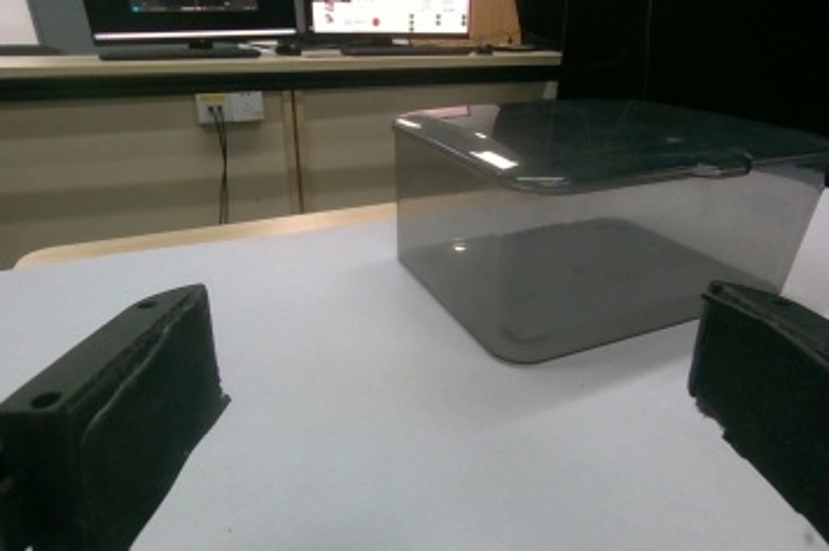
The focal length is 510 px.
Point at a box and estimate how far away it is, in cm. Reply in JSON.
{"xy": [596, 225], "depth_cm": 24.1}
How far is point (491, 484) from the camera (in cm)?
19.9
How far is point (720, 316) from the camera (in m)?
0.09
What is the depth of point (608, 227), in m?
0.25
